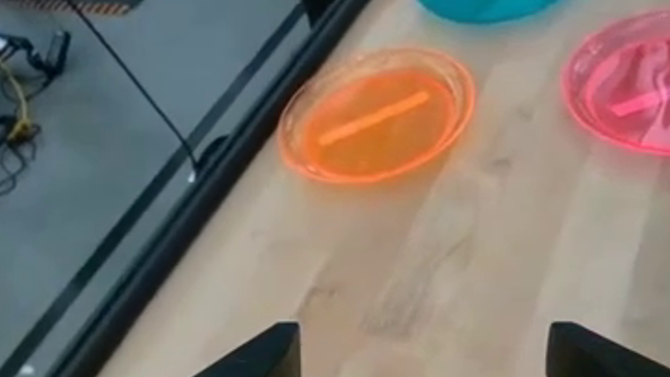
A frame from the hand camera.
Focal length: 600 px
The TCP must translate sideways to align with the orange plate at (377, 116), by 0.4 cm to the left.
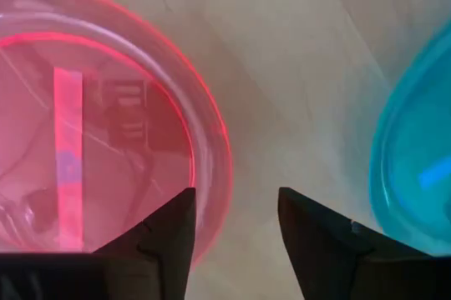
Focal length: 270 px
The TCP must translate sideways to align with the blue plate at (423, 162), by 8.7 cm to the right.
